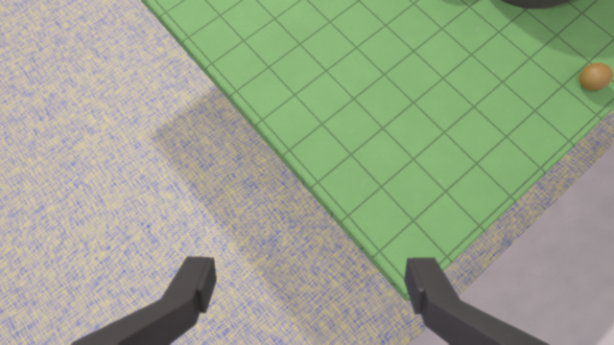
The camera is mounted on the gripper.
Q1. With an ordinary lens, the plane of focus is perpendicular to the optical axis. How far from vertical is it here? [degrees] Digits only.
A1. 73

